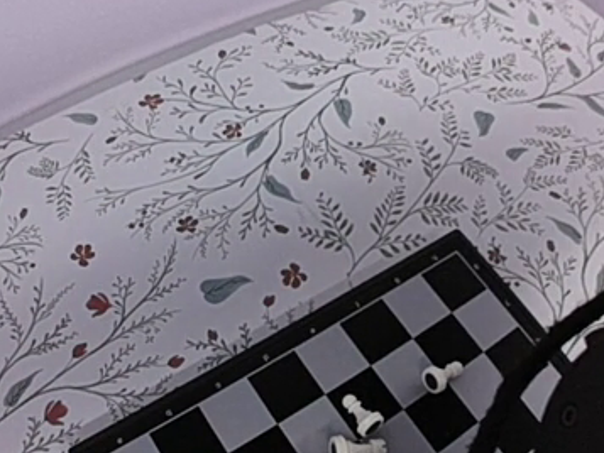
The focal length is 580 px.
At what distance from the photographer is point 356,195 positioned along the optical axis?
40.9 centimetres

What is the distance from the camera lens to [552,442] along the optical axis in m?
0.12

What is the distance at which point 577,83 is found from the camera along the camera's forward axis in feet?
1.66

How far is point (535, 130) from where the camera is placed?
1.511 ft

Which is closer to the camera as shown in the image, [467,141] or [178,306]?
[178,306]

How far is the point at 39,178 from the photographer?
402mm

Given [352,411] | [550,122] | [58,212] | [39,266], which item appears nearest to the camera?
[352,411]

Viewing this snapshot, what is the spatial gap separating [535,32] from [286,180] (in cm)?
33.1

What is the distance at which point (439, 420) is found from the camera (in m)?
0.30

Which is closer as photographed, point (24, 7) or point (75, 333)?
point (75, 333)

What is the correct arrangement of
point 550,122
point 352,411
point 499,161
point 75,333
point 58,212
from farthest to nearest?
point 550,122
point 499,161
point 58,212
point 75,333
point 352,411

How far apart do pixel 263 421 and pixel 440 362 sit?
109 mm

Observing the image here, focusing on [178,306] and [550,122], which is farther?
[550,122]

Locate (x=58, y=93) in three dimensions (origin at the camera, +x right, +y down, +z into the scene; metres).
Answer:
(-0.213, -0.116, 0.467)

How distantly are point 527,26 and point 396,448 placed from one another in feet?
1.50

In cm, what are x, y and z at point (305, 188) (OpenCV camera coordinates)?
(0.2, -2.7, 41.0)

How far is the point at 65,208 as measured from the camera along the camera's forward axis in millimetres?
389

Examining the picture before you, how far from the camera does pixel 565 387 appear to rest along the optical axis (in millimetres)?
120

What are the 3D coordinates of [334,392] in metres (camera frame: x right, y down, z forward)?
(0.017, 0.092, 0.311)

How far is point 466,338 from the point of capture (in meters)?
0.33

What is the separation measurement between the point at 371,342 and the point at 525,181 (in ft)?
0.64

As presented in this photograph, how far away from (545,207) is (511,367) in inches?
5.88

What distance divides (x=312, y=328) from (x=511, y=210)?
7.26 inches
